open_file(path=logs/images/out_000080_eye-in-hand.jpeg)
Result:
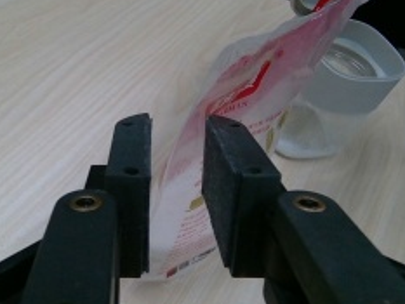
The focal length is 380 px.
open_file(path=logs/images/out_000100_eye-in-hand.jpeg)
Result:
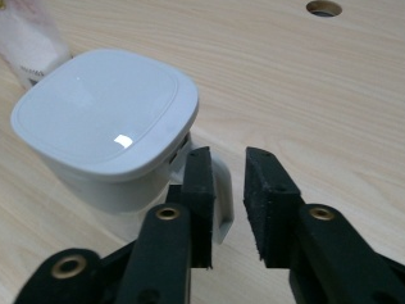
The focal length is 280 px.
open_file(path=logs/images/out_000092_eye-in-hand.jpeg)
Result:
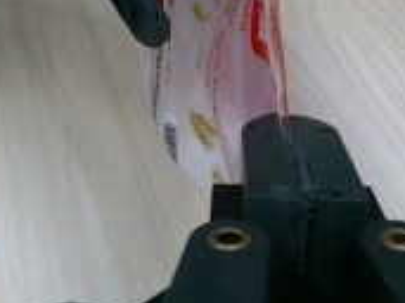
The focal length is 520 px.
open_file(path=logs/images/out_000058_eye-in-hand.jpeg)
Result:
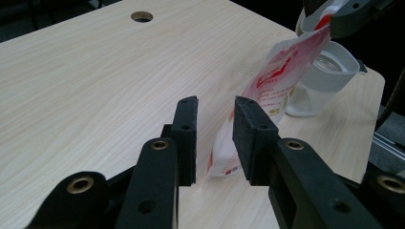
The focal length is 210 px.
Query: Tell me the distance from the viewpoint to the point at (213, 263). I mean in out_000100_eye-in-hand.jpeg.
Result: 7.8 inches
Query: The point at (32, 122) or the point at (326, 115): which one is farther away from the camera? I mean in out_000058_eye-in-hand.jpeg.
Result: the point at (326, 115)
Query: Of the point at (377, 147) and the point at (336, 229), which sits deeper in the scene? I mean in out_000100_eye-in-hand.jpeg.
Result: the point at (377, 147)
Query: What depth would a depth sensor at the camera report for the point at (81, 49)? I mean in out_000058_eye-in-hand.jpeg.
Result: 14.8 inches
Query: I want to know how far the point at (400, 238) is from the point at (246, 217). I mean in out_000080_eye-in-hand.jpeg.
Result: 12.0 inches
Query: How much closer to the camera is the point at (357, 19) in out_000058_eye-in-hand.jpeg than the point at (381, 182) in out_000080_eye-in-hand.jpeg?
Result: 10.0 inches
